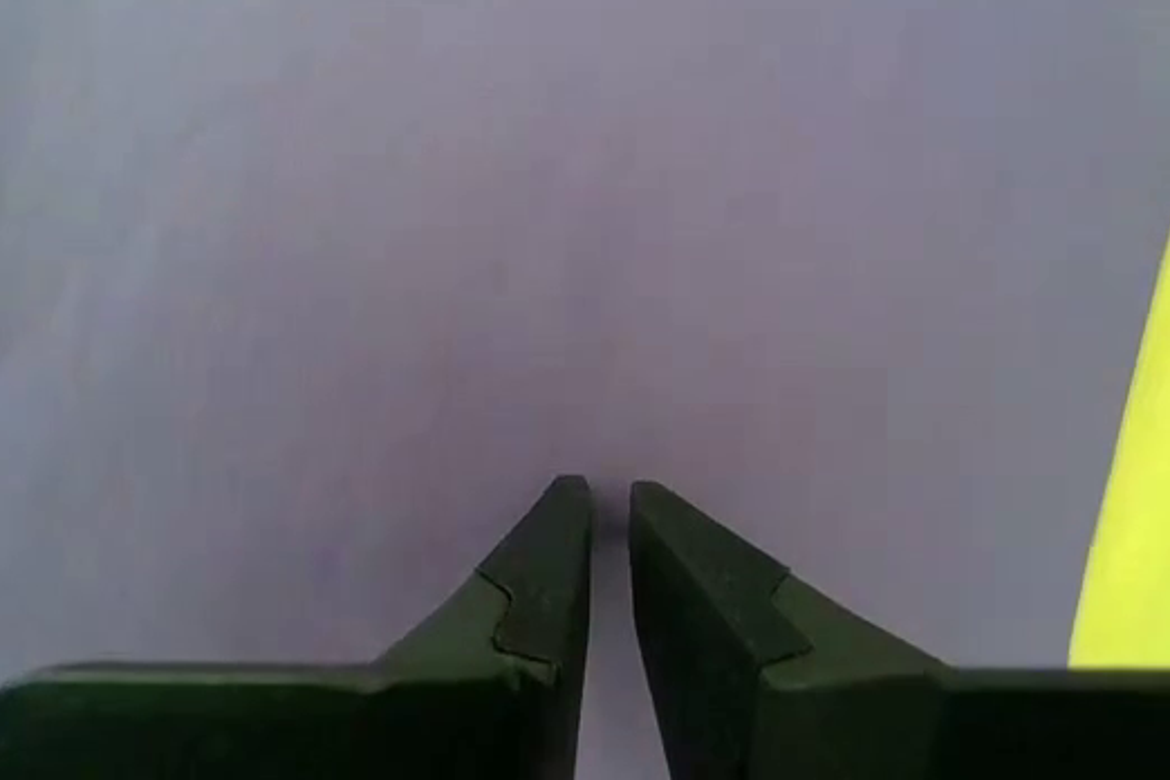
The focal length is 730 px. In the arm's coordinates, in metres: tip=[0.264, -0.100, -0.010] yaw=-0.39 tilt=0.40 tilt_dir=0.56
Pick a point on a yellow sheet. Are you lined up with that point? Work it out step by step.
Yellow sheet: at (1164, 590)
Spot straight below the gripper: (600, 508)
Gap right in the picture ~ 0.115 m
Gap up in the picture ~ -0.023 m
Picture right, in the arm's axes = (cos(yaw), sin(yaw)) = (cos(-0.39), sin(-0.39)) = (0.925, -0.380)
Picture up, in the arm's axes = (-sin(yaw), cos(yaw)) = (0.380, 0.925)
Move = gap right * picture right + gap up * picture up = 0.115 * (0.925, -0.380) + (-0.023) * (0.380, 0.925) = (0.098, -0.065) m
Target = tip + move = (0.264, -0.100) + (0.098, -0.065) = (0.362, -0.165) m
Distance to move = sqrt(0.098**2 + (-0.065)**2) = 0.118 m
Lined up (within 0.02 m)? 0.118 >= 0.02, so no
